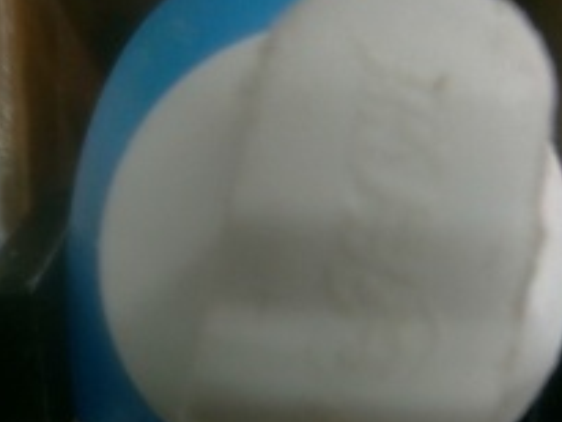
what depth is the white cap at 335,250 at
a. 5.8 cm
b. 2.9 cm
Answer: a. 5.8 cm
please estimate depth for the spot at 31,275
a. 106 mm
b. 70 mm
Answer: b. 70 mm
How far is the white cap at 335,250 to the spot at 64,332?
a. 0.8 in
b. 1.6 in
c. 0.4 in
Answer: b. 1.6 in
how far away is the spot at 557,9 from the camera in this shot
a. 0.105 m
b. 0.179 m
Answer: a. 0.105 m
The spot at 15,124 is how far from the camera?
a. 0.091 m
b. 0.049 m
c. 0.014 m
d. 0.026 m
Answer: a. 0.091 m
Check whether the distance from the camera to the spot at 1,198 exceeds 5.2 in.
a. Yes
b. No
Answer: b. No
